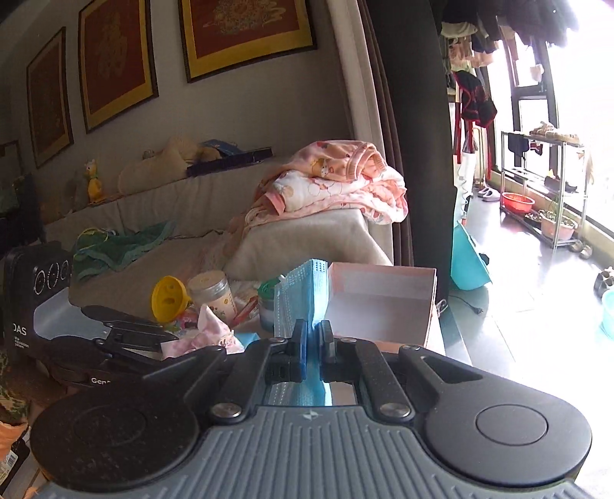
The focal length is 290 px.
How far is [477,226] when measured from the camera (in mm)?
2025

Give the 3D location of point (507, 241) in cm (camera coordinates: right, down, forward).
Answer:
(143.1, -13.0, 171.9)

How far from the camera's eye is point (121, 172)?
4.076 feet

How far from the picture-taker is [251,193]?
1174 millimetres

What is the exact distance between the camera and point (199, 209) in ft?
4.049

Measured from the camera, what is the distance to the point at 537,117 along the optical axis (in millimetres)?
1807

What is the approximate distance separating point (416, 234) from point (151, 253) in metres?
1.134

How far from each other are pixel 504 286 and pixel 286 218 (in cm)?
130.7

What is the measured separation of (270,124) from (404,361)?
4.571 ft

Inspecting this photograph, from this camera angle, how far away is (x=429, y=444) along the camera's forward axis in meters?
0.043

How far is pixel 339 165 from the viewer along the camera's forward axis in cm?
58.8

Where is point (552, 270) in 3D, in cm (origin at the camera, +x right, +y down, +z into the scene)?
(148.7, 6.6, 129.1)

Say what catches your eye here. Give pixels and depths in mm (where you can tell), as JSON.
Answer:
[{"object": "cloth", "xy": [207, 334]}, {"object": "yellow funnel", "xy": [166, 298], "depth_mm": 564}, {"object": "blue face mask", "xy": [302, 296]}, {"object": "box", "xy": [380, 303], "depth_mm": 499}]

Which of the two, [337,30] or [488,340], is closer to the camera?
[337,30]

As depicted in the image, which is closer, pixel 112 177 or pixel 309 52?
pixel 309 52

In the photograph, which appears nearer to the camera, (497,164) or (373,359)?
(373,359)

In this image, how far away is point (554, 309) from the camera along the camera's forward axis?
1017 millimetres

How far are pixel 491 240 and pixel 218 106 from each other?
76.95 inches
